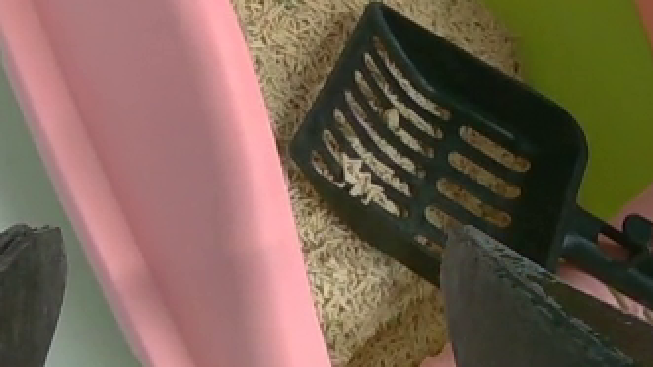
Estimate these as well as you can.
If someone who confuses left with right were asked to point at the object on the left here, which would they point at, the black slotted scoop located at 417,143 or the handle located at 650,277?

the handle

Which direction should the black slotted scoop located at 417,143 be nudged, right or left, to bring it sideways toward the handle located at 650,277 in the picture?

right

